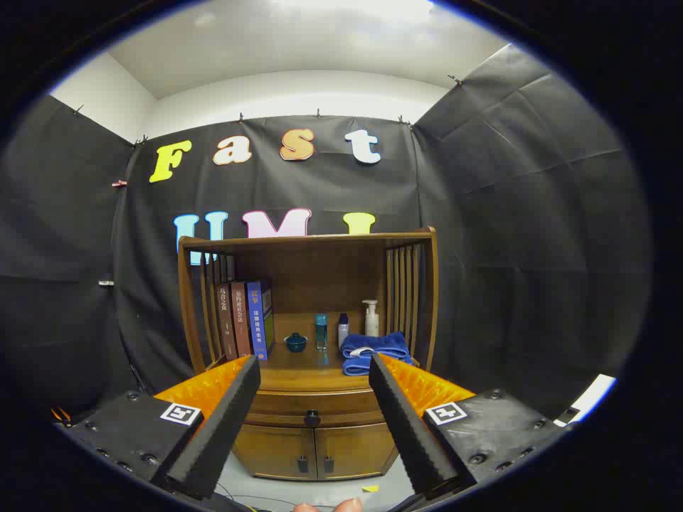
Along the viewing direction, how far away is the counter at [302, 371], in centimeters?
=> It's roughly 64.8 cm from the lens.
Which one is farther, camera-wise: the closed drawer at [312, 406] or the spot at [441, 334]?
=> The spot at [441, 334] sits farther back.
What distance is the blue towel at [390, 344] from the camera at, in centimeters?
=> Depth: 70.4 cm.
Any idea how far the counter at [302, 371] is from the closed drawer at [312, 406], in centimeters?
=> ~16.5 cm
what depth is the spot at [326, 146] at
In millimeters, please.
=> 1338 mm, roughly.
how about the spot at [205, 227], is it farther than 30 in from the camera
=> yes
